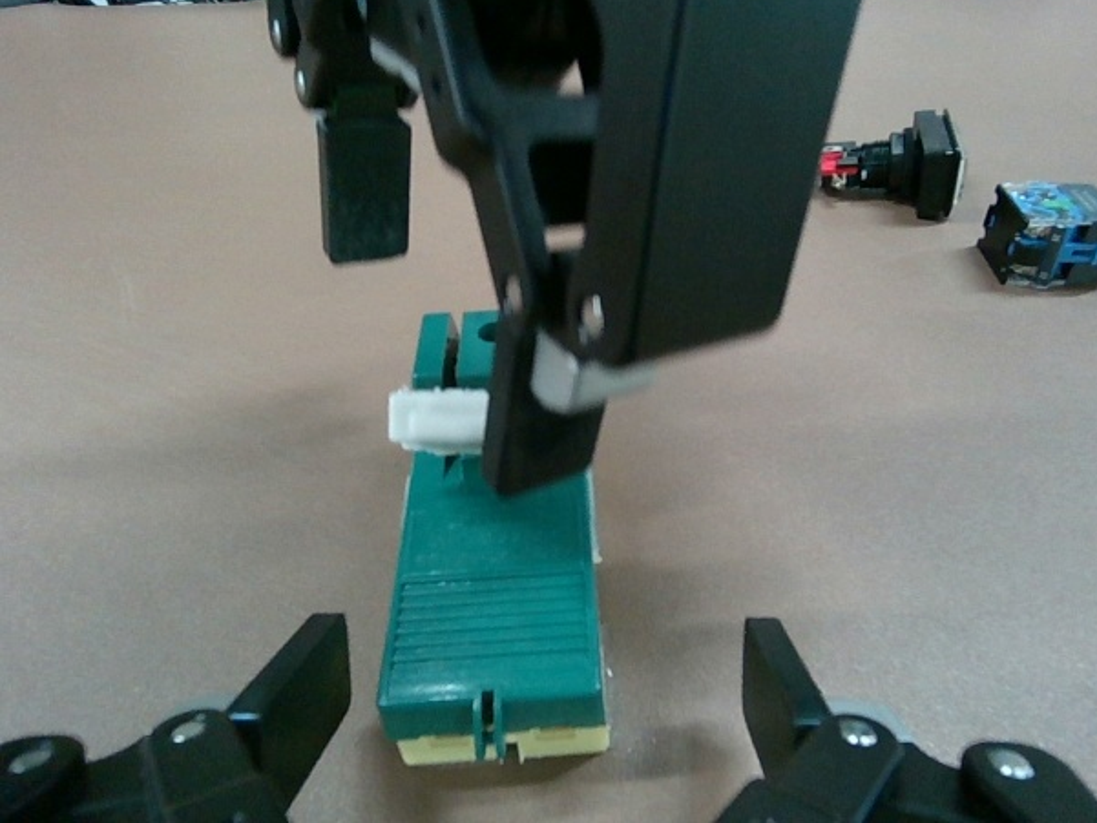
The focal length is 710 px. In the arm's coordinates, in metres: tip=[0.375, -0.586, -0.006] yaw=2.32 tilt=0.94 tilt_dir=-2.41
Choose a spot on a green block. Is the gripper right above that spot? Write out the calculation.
Green block: pixel (493, 666)
Spot straight below the gripper: (545, 660)
Error right in the picture ~ -0.007 m
Error up in the picture ~ -0.017 m
Picture right, in the arm's axes = (cos(yaw), sin(yaw)) = (cos(2.32), sin(2.32)) = (-0.681, 0.732)
Picture up, in the arm's axes = (-sin(yaw), cos(yaw)) = (-0.732, -0.681)
Move = error right * picture right + error up * picture up = -0.007 * (-0.681, 0.732) + (-0.017) * (-0.732, -0.681) = (0.017, 0.006) m
Target = tip + move = (0.375, -0.586) + (0.017, 0.006) = (0.392, -0.580) m
Distance to move = sqrt(0.017**2 + 0.006**2) = 0.018 m
Lined up (within 0.02 m)? 0.018 < 0.02, so yes
